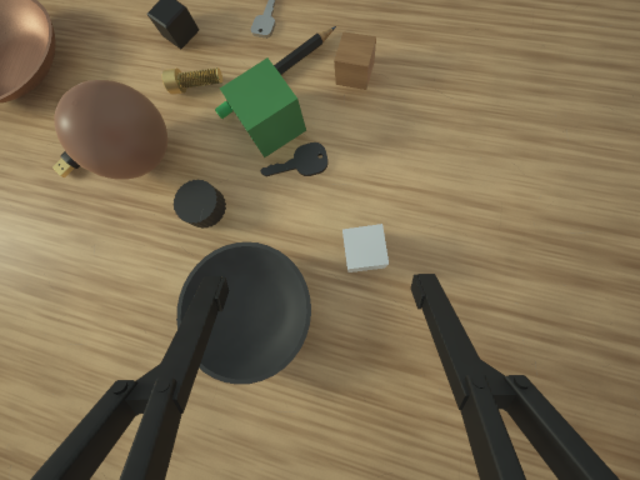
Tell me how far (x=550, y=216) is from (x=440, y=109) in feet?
0.364

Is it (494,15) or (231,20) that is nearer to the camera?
(494,15)

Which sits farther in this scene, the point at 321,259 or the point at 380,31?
the point at 380,31

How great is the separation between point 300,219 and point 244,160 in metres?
0.068

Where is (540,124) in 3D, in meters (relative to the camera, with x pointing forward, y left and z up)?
(0.226, -0.163, 0.085)

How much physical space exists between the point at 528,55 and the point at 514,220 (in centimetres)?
13.4

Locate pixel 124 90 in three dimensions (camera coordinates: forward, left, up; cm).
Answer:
(20.5, 13.1, 10.0)

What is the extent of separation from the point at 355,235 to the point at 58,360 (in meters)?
0.242

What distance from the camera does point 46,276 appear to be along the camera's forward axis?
24.5cm

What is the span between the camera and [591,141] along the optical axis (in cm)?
21.9

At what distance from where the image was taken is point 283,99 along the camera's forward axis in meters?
0.207

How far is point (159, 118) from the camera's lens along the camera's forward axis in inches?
8.76

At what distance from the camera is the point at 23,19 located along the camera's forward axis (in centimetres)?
28.6

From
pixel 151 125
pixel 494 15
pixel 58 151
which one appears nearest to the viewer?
pixel 151 125

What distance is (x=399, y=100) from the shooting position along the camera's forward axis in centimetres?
24.1

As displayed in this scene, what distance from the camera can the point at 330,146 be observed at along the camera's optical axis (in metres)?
0.240

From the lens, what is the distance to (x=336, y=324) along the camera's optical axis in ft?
0.703

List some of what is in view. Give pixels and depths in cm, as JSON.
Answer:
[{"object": "pencil", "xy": [286, 63], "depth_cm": 24.9}, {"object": "key", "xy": [301, 161], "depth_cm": 23.7}, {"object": "bowl", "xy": [251, 313], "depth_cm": 21.8}, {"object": "cap", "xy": [199, 204], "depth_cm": 22.5}, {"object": "block", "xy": [365, 248], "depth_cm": 19.6}, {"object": "ball", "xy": [110, 129], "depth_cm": 19.5}]
